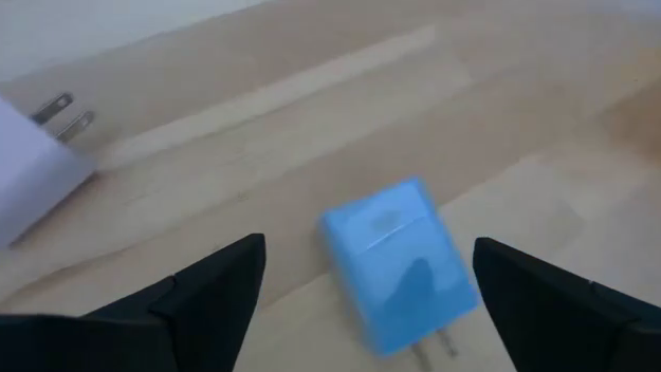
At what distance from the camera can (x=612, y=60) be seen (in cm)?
21.3

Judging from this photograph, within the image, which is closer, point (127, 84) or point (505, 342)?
point (505, 342)

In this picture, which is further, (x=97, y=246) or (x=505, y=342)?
(x=97, y=246)

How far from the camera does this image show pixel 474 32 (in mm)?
203

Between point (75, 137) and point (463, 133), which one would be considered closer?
point (75, 137)

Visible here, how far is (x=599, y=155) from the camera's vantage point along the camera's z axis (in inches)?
7.43

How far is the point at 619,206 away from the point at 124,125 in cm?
25.2

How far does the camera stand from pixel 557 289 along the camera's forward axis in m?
0.070

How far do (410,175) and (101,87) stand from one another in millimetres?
150

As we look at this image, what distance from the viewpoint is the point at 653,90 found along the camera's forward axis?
21.1 centimetres

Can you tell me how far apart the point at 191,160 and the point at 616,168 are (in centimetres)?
22.5

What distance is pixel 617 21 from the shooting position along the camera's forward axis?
225mm

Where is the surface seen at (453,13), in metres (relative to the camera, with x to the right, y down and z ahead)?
(0.074, -0.104, 0.205)

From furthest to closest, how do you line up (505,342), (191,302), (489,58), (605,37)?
1. (605,37)
2. (489,58)
3. (505,342)
4. (191,302)

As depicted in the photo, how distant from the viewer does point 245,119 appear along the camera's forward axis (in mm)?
163

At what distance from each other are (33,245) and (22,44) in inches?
3.70

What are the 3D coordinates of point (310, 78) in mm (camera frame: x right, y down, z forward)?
(-10, -55, 175)

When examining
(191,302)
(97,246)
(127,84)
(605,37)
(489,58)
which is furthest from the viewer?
(605,37)

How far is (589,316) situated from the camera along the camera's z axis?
6.2 centimetres

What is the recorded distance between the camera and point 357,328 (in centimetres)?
14.1

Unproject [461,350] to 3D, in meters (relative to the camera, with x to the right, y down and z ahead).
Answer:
(0.056, 0.071, 0.144)

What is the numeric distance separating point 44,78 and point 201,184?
0.086 m

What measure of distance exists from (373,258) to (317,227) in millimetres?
33
